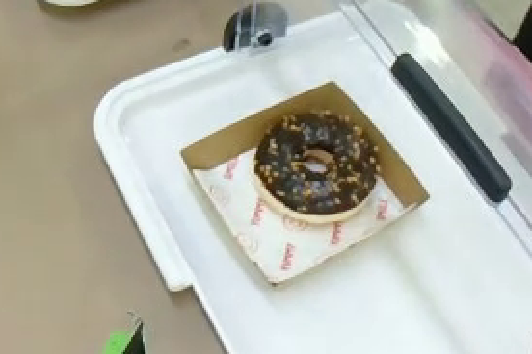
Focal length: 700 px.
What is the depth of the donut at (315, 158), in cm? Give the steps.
Real span ≈ 9.1 cm
Edges: (255, 167), (376, 167)
Span in the image = 376 − 255 = 121 px
Depth = focal length × real span / span in the image = 700 × 9.1 / 121 = 52.6 cm
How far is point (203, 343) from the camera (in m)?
0.464
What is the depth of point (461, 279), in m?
0.511
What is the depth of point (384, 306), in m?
0.491
